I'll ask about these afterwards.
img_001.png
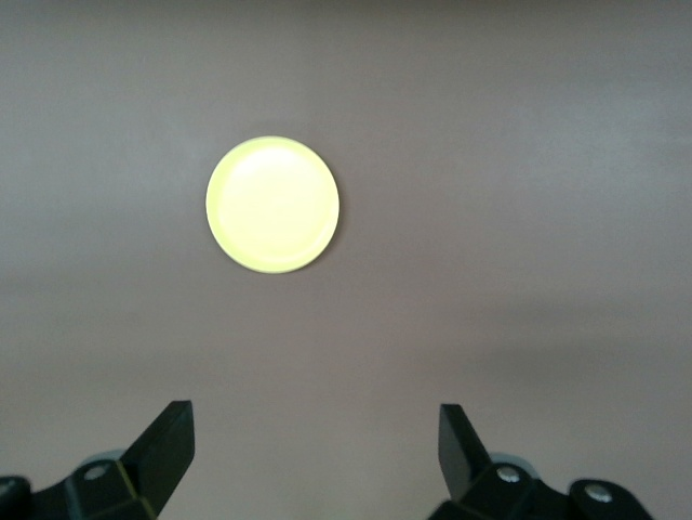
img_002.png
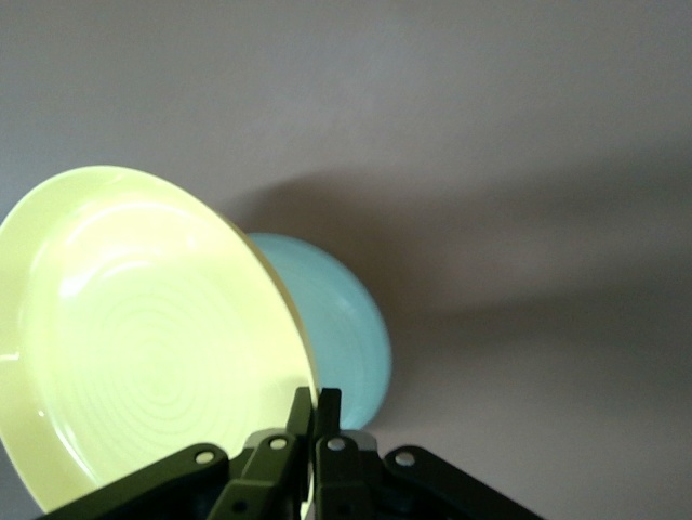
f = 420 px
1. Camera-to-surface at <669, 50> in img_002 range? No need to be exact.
0.22 m.
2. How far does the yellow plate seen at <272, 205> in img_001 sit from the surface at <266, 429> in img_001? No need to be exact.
0.34 m.
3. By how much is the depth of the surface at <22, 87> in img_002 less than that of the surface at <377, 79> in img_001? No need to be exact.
0.24 m.
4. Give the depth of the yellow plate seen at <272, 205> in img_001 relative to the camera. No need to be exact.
0.60 m.
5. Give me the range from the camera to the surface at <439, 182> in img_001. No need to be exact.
0.59 m.
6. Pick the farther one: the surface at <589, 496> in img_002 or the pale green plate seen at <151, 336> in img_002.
The surface at <589, 496> in img_002.
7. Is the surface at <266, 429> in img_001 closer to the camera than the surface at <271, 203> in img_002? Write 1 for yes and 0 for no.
0
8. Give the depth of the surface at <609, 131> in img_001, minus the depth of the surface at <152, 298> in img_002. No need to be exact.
0.38 m.
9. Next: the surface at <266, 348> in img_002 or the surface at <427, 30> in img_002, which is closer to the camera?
The surface at <266, 348> in img_002.
